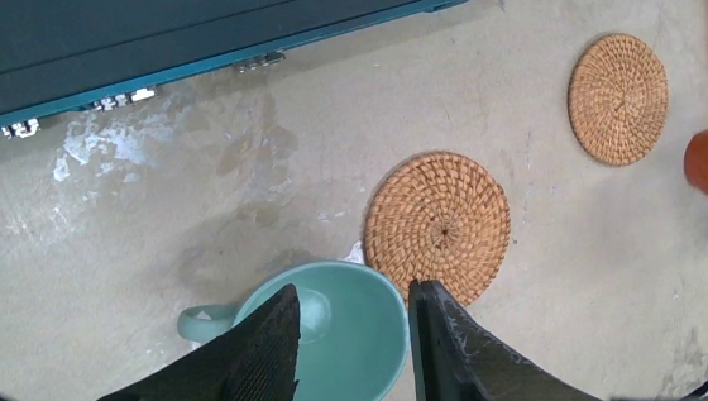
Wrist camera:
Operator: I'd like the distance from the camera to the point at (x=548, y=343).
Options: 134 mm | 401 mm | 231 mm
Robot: 401 mm
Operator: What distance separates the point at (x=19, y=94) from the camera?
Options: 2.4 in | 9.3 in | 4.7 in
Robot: 9.3 in
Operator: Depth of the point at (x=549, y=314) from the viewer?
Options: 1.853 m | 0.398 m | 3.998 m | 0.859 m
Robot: 0.398 m
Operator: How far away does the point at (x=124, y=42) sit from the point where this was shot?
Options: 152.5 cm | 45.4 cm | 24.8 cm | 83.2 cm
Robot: 24.8 cm
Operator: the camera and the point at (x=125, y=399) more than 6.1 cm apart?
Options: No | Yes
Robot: Yes
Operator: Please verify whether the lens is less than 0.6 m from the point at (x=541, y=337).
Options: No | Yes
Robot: Yes
